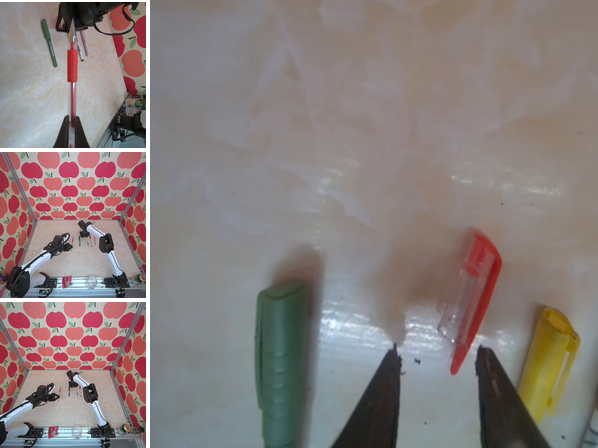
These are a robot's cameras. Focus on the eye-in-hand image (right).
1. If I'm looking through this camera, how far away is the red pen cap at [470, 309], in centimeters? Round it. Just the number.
10
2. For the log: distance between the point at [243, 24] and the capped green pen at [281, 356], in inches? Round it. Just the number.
4
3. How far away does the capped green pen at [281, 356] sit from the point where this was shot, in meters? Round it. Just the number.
0.10
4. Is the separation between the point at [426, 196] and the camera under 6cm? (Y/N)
N
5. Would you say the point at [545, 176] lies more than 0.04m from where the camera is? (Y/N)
Y
